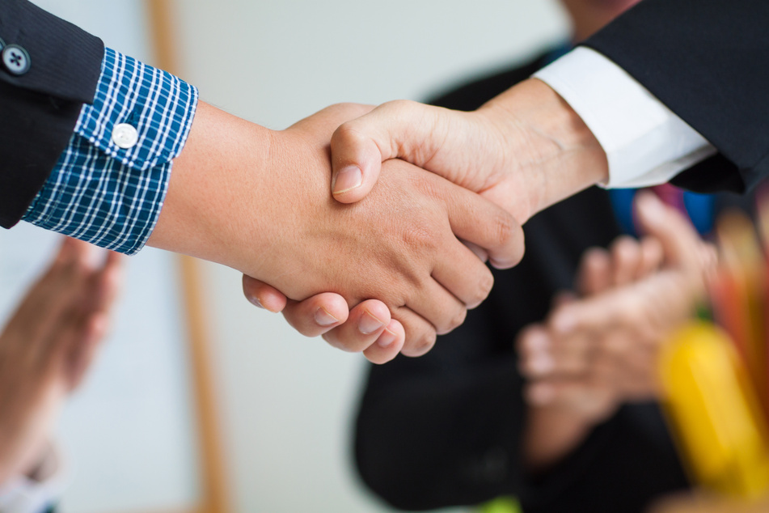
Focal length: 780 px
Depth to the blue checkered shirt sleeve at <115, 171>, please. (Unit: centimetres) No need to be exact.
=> Approx. 31cm.
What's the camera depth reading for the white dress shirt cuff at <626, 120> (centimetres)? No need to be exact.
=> Approx. 37cm.
